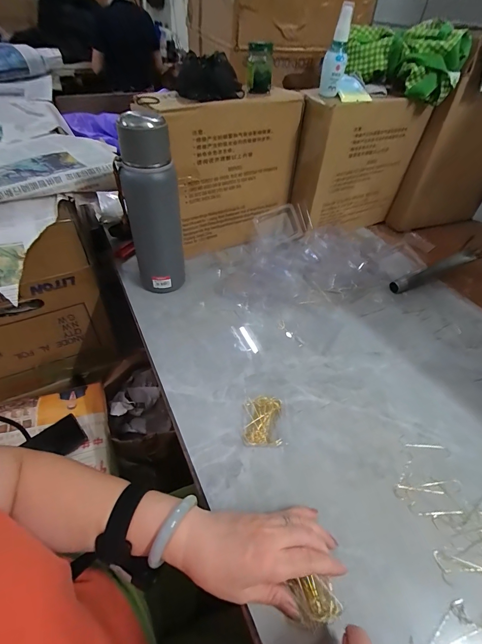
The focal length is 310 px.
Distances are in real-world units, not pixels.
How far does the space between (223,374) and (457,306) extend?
485 mm

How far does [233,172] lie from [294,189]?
147 millimetres

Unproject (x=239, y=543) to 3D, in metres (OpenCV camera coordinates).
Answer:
(-0.002, 0.200, 0.283)

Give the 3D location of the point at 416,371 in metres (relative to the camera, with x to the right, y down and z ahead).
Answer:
(0.279, 0.079, 0.503)

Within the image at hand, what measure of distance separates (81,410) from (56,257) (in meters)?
0.34

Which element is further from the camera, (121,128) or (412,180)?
(412,180)

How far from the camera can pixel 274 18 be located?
666mm

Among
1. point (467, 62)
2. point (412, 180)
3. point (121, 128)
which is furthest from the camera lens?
point (412, 180)

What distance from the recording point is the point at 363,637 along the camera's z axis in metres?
0.24

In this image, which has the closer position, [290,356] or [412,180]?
[290,356]

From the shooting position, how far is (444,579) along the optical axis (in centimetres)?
31.4

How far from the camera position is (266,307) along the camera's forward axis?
1.894ft

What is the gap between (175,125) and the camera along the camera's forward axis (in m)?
0.49

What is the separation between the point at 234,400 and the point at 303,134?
518 millimetres

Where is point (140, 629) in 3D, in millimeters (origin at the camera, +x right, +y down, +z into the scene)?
(-117, 359, 364)

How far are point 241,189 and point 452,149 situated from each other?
1.648ft

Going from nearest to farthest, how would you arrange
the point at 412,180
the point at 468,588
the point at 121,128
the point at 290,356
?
the point at 468,588
the point at 121,128
the point at 290,356
the point at 412,180

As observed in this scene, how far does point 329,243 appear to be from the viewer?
2.208 feet

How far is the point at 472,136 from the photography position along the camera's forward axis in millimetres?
712

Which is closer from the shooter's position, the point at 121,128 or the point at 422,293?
the point at 121,128

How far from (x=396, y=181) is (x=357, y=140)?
0.644 ft

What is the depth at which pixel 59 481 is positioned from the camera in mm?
312

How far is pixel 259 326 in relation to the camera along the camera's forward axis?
54.7 centimetres
